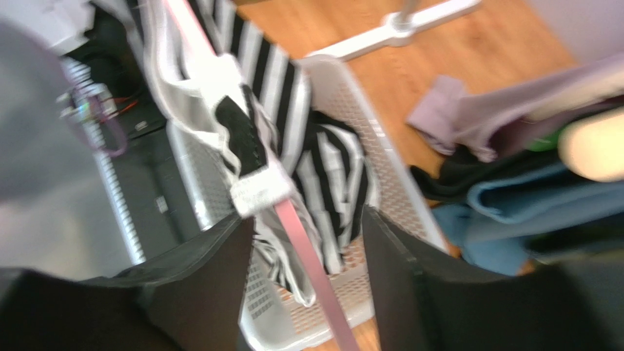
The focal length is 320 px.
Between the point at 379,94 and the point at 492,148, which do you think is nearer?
the point at 492,148

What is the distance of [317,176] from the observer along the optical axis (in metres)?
0.419

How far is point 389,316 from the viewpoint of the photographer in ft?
0.316

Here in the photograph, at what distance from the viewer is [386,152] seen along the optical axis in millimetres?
427

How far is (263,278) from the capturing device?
0.459 m

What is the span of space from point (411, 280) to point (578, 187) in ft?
0.688

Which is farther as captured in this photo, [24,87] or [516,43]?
[516,43]

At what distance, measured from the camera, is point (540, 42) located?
0.623 meters

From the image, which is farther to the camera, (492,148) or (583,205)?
(492,148)

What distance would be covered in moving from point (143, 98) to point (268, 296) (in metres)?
0.389

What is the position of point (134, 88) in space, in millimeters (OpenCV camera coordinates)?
(-288, -142, 517)

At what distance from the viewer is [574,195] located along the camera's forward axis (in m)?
0.216

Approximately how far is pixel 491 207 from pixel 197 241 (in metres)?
0.265

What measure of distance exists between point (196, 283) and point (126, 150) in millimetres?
519

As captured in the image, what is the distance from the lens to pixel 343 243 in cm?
47.4

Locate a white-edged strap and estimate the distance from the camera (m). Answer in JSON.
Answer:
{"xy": [249, 153], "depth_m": 0.136}

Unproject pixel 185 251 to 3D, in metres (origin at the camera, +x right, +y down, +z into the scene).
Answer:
(-0.035, 0.022, 0.089)

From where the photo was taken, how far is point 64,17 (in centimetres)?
37.0
